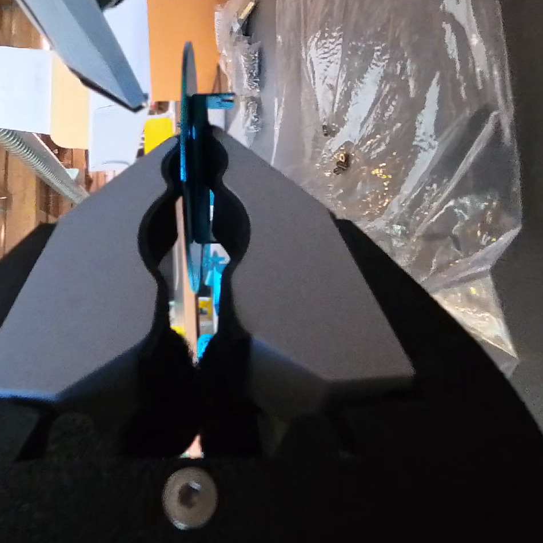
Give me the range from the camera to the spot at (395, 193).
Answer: It's 16.7 centimetres away.
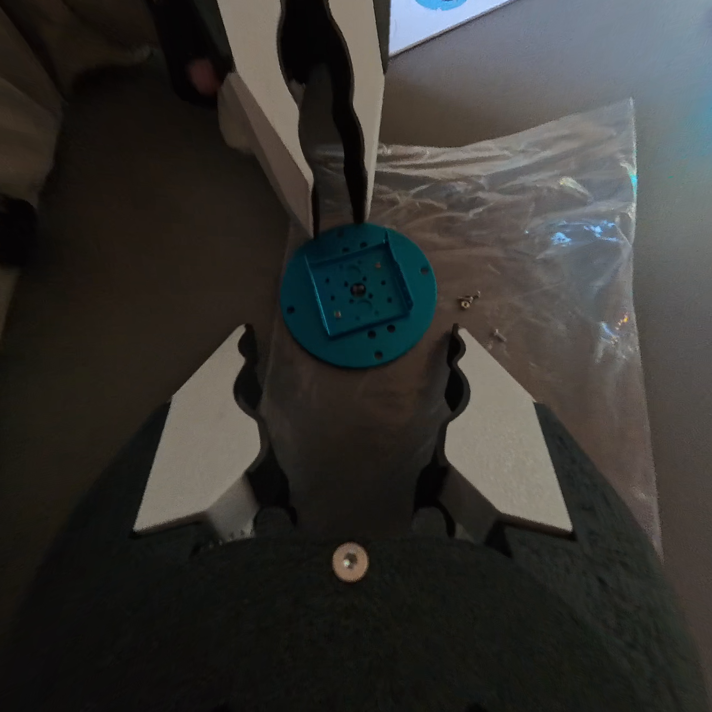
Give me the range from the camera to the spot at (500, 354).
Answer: It's 14.8 centimetres away.
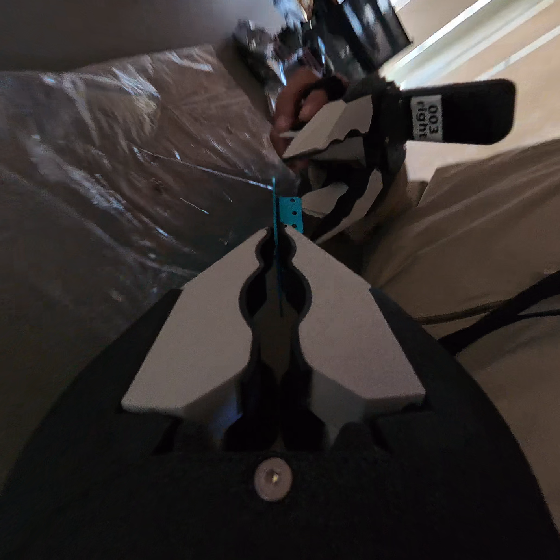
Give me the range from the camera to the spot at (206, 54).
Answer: It's 30.9 centimetres away.
